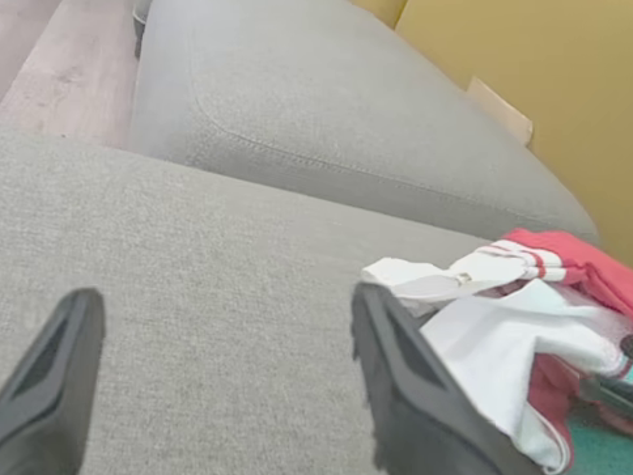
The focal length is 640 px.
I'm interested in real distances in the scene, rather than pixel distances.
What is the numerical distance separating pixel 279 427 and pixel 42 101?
126.5 cm

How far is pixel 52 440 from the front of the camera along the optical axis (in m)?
0.073

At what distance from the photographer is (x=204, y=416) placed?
0.802ft

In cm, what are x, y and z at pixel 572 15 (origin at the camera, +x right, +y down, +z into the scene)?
(40.4, -35.6, 108.6)

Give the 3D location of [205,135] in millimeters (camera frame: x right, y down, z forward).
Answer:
(-116, -107, 663)

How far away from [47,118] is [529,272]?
1171mm

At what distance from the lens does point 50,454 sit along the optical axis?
0.073 metres

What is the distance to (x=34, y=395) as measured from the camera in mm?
76

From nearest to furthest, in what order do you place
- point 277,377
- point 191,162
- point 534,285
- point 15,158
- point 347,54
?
point 277,377 → point 534,285 → point 15,158 → point 191,162 → point 347,54

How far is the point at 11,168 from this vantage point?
35.2cm

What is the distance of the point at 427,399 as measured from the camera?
0.081 metres

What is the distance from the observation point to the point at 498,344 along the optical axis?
29.0 centimetres

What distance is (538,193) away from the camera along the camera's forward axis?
0.821m

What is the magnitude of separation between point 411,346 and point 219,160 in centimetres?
58.1

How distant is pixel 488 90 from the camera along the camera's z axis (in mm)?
1231

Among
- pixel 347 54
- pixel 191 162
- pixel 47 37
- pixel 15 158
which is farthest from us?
pixel 47 37

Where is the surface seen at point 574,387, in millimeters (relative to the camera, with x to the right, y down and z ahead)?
(123, 72, 323)

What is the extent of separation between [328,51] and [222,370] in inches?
30.51

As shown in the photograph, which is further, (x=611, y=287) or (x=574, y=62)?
(x=574, y=62)

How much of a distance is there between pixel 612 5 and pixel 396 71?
32.1cm

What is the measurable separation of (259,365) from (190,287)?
57mm

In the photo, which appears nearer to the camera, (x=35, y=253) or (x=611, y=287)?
(x=35, y=253)

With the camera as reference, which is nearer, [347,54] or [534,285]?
[534,285]
